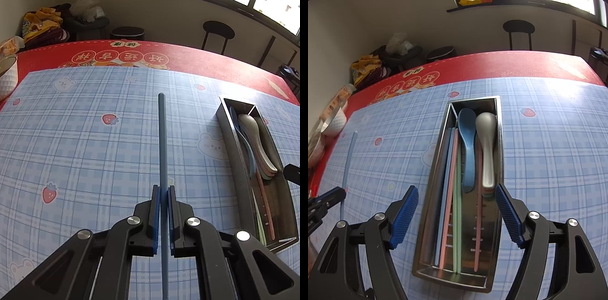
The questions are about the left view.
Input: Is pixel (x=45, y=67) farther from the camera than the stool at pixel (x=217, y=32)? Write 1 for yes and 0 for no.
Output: 0
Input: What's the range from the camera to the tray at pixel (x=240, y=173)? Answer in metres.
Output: 0.208 m.
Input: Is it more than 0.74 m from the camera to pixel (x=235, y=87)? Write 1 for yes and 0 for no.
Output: 0
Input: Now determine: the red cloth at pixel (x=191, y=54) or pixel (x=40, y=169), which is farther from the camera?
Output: The red cloth at pixel (x=191, y=54).
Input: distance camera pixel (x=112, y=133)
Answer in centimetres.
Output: 25.7 cm.
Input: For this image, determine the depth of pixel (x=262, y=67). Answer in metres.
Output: 1.100 m.
